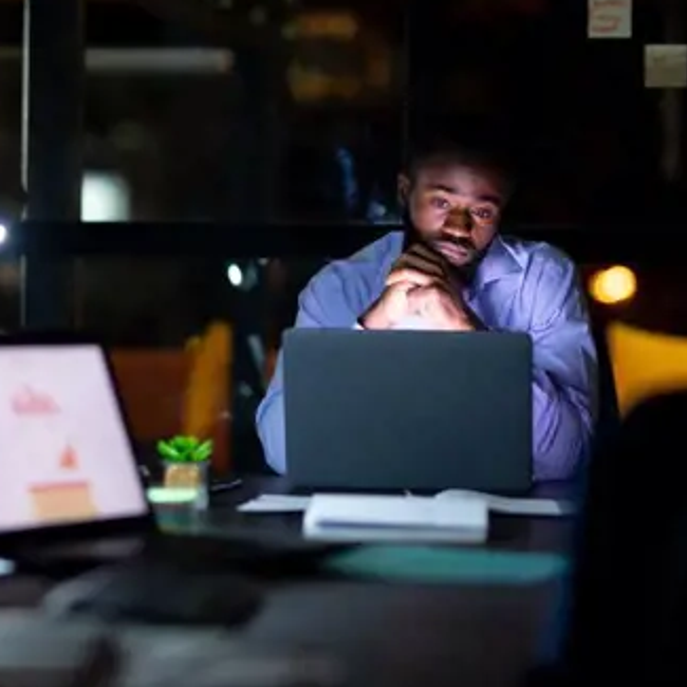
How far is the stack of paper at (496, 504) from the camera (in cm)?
243.2
